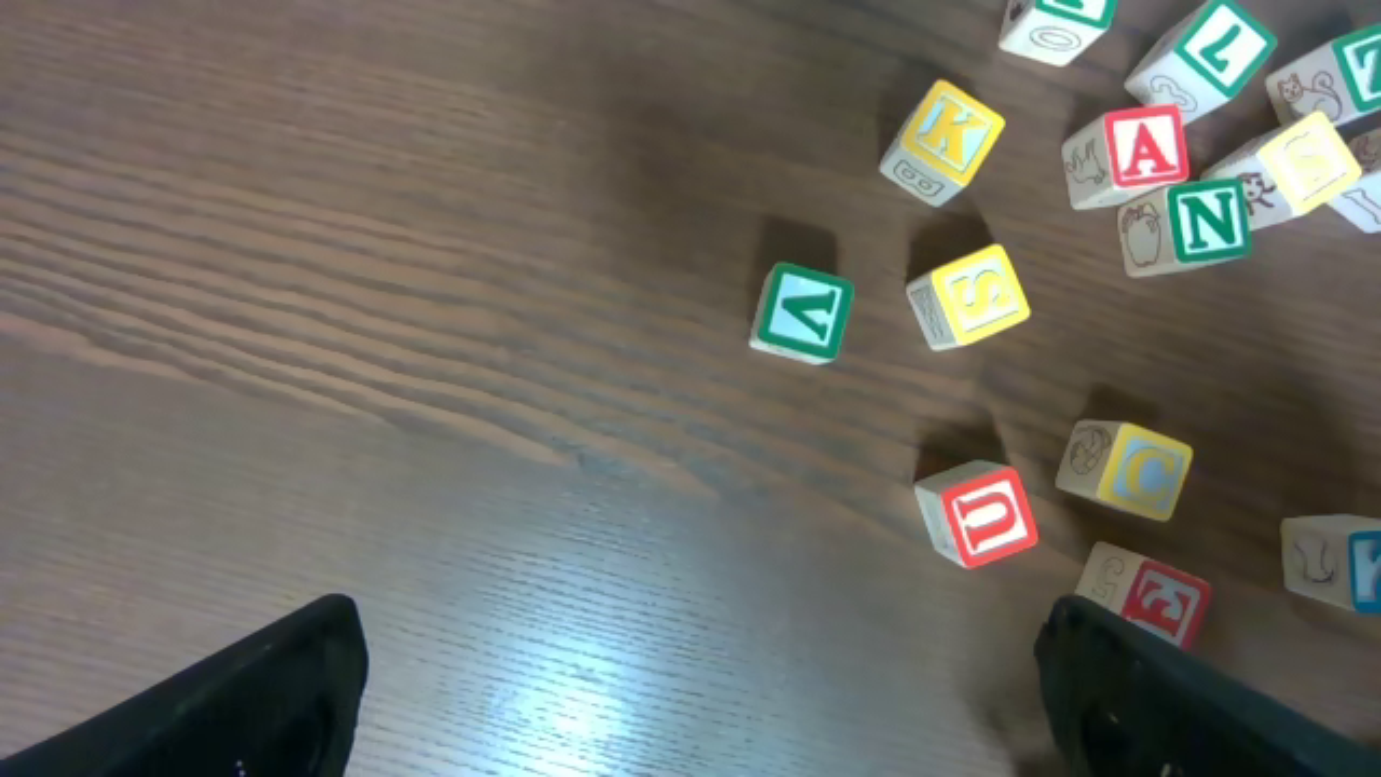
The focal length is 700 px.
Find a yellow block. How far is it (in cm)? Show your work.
Position in the image: (952, 130)
Edges: (918, 111), (987, 155)
Apparent span = sqrt((987 - 918)^2 + (155 - 111)^2) = 82 px
Physical span ≈ 3.1 cm
Distance = focal length * physical span / apparent span = 700 * 3.1 / 82 = 26.5 cm
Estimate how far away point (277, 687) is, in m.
0.077
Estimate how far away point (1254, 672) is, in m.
0.288
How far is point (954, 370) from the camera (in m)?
0.288
